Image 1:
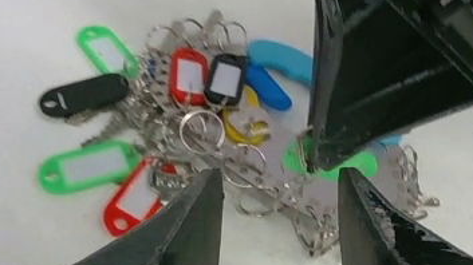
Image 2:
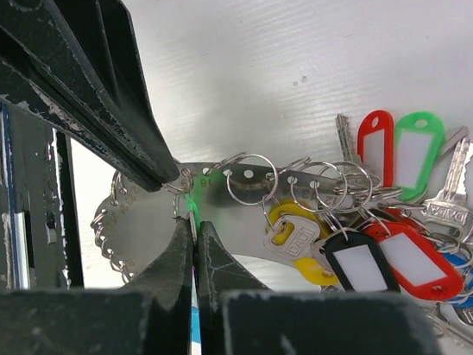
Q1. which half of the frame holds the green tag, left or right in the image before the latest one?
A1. Left.

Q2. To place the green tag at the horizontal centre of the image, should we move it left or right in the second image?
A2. Left.

